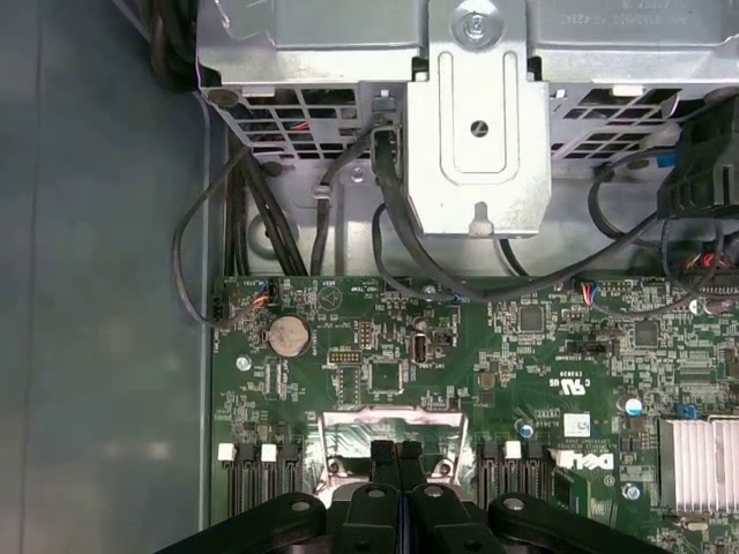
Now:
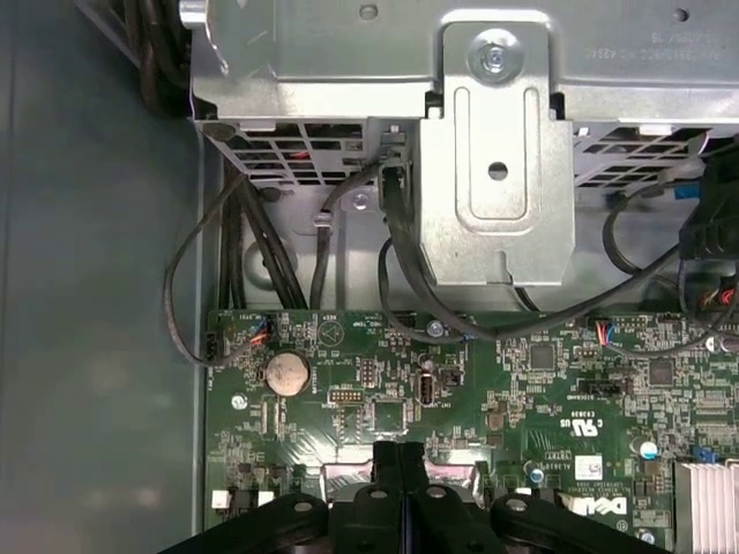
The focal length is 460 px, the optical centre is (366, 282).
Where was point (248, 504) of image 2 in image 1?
[252, 457]
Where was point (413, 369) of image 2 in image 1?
[409, 332]
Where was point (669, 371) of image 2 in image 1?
[654, 332]
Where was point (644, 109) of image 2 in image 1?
[617, 70]
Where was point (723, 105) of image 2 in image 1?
[692, 67]
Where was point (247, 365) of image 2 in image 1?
[251, 328]
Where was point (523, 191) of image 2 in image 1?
[503, 147]
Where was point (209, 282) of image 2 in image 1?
[215, 251]
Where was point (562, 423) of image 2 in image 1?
[551, 382]
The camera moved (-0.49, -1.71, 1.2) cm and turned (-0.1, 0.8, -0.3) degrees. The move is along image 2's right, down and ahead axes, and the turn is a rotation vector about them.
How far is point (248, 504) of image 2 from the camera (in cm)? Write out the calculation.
Same point in image 1: (252, 457)
Lens distortion: small
With the camera's turn undone = (252, 457) rotated by (0.1, -0.8, 0.3) degrees = (244, 456)
Disparity in y = 456 - 504 = -48 px
Pixels from centre = 456 - 282 = 174 px
Depth = (focal length × move down - pixels from centre × move ahead) / disparity = (460 × (-1.71) - 174 × 1.2) / (-48) = (-786.6 - 208.8) / (-48) = -995.4 / (-48) = 20.7 cm
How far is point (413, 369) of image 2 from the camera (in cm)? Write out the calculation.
Same point in image 1: (409, 332)
Lens distortion: small
With the camera's turn undone = (409, 332) rotated by (0.1, -0.8, 0.3) degrees = (402, 331)
Disparity in y = 331 - 369 = -38 px
Pixels from centre = 331 - 282 = 49 px
Depth = (focal length × move down - pixels from centre × move ahead) / disparity = (460 × (-1.71) - 49 × 1.2) / (-38) = (-786.6 - 58.8) / (-38) = -845.4 / (-38) = 22.2 cm
